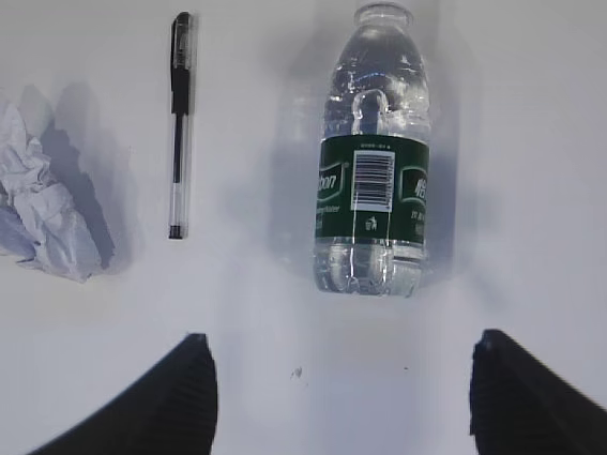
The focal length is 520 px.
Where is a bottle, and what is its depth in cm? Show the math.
Location: (369, 252)
Endpoints: (321, 145), (427, 151)
Size in the image = √((427 - 321)² + (151 - 145)²) = 106 px
Physical size ≈ 5.6 cm
Distance from the camera = focal length · physical size / size in the image = 520 · 5.6 / 106 = 27.5 cm
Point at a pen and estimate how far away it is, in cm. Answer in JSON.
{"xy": [182, 24], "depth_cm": 35.0}
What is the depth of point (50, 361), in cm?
35.3
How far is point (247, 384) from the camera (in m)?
0.327
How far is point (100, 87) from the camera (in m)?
0.365
